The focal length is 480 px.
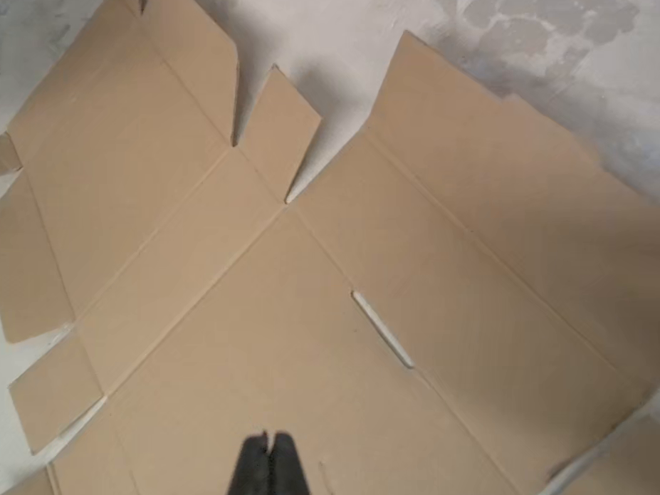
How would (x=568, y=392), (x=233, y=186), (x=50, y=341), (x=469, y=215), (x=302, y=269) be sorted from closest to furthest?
1. (x=568, y=392)
2. (x=469, y=215)
3. (x=302, y=269)
4. (x=233, y=186)
5. (x=50, y=341)

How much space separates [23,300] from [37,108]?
0.502ft

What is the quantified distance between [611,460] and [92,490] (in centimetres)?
24.6

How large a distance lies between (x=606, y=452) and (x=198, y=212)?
0.684 feet

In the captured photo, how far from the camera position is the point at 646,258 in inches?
7.37

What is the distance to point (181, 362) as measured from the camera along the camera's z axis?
25.7cm

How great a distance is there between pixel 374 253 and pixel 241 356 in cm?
8.2

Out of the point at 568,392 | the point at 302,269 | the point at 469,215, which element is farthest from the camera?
the point at 302,269

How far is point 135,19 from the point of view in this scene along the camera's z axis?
33.6 centimetres

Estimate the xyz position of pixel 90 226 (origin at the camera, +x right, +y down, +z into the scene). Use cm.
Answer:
(-16.3, -1.3, 30.8)

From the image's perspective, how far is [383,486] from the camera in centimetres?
20.7

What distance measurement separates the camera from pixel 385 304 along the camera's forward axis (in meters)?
0.221

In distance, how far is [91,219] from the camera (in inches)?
12.17

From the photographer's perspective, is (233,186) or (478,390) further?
(233,186)

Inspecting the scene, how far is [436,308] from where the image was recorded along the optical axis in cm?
21.2

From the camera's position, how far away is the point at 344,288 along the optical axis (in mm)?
229

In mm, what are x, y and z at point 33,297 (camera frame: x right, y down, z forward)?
(-207, 33, 315)

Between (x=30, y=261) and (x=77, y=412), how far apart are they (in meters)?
0.116

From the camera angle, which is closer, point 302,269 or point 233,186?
point 302,269

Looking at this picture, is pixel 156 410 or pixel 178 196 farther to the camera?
pixel 178 196

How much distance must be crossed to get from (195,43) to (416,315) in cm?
21.6

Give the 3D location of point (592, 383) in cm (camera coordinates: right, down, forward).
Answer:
(9.0, 4.3, 18.9)

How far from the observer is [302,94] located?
261mm
